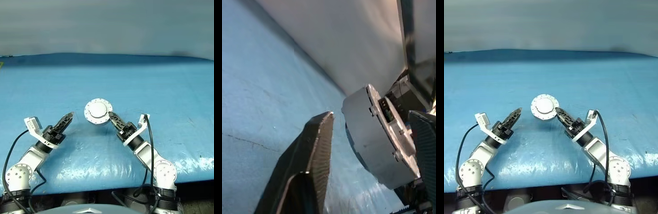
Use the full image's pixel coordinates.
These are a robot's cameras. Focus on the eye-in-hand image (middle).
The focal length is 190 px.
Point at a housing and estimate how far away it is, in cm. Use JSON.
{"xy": [377, 137], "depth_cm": 11.9}
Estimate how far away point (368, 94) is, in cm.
13.4
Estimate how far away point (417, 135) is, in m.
0.10
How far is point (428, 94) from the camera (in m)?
1.19
